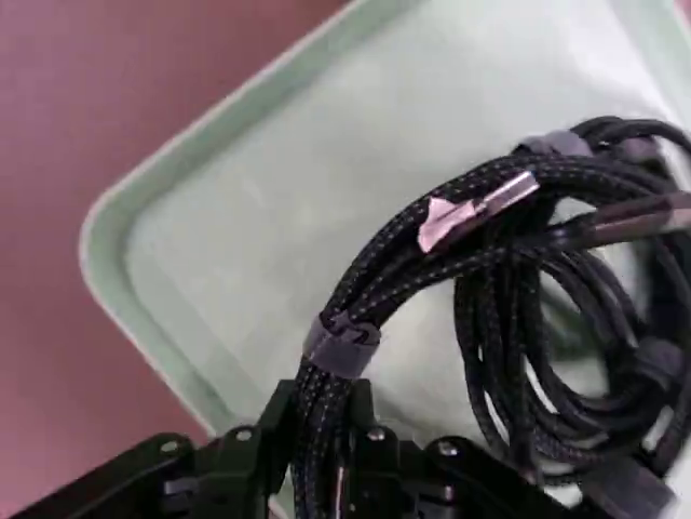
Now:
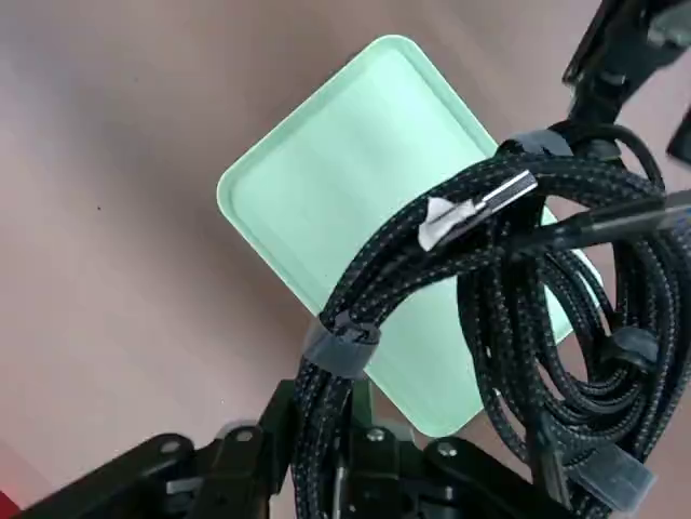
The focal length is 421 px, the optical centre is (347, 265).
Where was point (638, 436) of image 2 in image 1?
moved
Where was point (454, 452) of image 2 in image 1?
on the gripper
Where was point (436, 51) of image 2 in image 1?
out of view
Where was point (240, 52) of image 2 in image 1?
out of view
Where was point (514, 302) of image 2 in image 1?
moved
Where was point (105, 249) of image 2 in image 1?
out of view
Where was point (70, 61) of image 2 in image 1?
out of view
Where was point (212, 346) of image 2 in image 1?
out of view
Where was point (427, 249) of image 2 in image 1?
moved
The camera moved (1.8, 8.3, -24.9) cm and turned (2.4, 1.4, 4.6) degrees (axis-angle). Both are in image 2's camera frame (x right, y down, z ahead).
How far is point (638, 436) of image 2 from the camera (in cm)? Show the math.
Same point in image 1: it moved, so can't triangulate
Depth by eye: about 14.8 cm
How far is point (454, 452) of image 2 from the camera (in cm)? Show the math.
Same point in image 1: it moves with the camera, so can't triangulate
Depth by eye: about 10.0 cm
